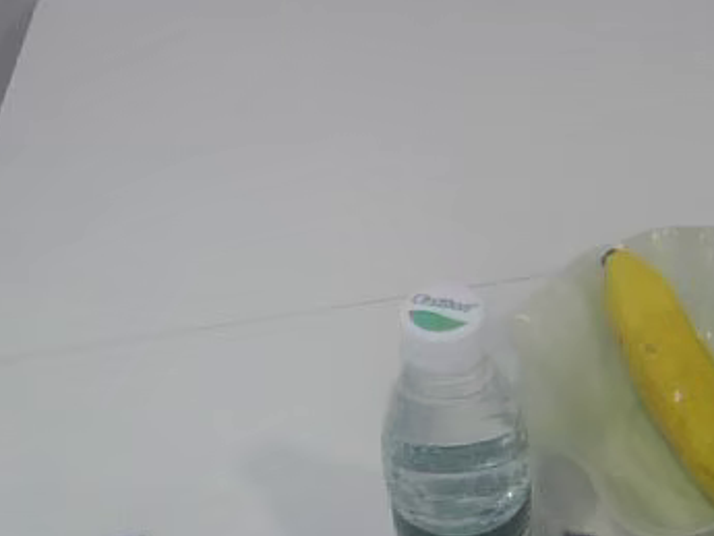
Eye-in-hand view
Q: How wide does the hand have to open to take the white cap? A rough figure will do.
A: 3 cm
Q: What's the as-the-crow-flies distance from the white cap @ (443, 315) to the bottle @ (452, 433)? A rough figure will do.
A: 5 cm
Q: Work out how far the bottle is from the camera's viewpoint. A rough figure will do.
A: 38 cm
